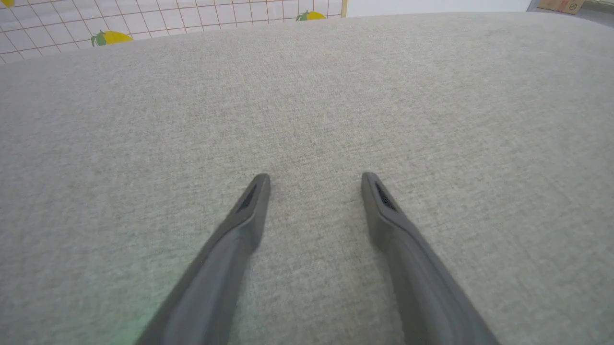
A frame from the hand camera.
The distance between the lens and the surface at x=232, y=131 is 124mm.
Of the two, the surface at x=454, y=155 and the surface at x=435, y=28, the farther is the surface at x=435, y=28.
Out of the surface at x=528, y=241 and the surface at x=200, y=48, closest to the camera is the surface at x=528, y=241.
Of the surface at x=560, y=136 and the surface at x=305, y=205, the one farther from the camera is the surface at x=560, y=136.
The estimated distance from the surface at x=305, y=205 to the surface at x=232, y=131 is 59mm.
